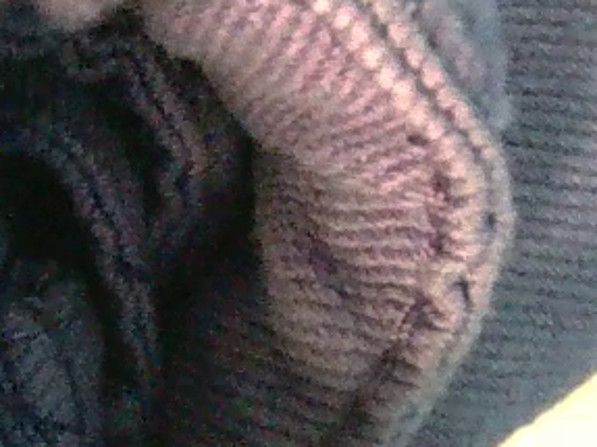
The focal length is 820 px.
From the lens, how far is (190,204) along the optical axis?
0.086 metres

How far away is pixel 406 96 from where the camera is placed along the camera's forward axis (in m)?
0.066

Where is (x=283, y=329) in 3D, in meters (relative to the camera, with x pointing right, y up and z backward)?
(-0.002, -0.010, -0.078)

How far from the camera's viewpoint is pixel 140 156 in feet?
0.276

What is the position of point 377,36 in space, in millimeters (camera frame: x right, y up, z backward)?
(6, 15, -65)

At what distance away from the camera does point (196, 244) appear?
87 mm

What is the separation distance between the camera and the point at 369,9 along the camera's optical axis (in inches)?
2.52

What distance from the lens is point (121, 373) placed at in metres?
0.082

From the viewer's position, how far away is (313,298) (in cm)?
7.7

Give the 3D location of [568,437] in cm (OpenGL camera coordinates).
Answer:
(13.9, -11.2, -45.5)

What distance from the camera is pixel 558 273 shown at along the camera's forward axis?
3.53 inches

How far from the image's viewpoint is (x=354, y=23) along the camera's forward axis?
64mm
